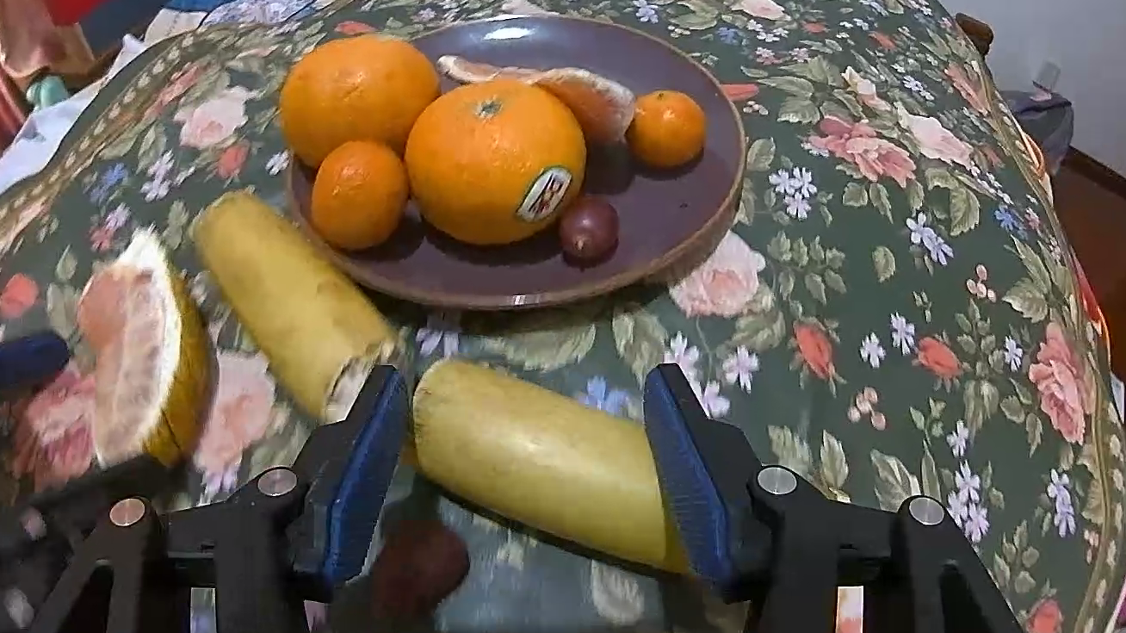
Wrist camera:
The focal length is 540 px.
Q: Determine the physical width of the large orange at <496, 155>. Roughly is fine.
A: 6 cm
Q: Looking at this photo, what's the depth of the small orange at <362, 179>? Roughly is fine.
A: 17 cm
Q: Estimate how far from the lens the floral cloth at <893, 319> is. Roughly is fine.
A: 16 cm
